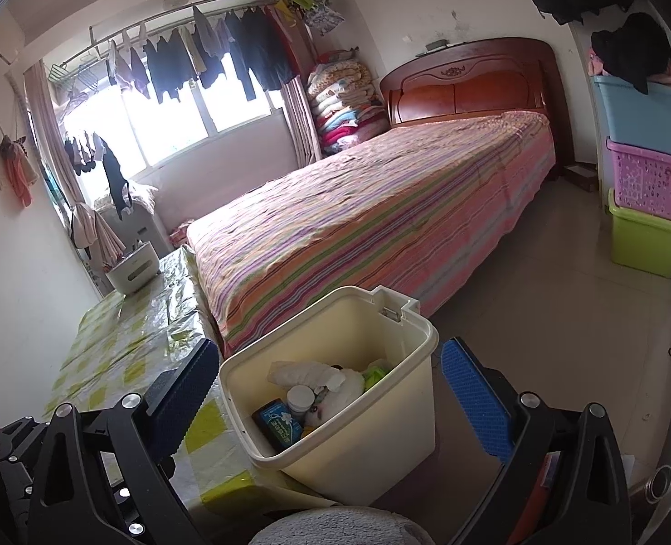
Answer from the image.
Estimate the camera's range to pixel (392, 383).
a) 0.4 feet b) 0.2 feet c) 0.7 feet
Answer: c
Work out how far pixel (153, 180) is from the camera's viewpoint.
a) 3.6 feet b) 31.5 feet c) 15.3 feet d) 7.4 feet
Answer: d
How far into the scene is pixel (191, 336), counting from the camera?
a) 0.7 feet b) 1.4 feet c) 2.6 feet
Answer: b
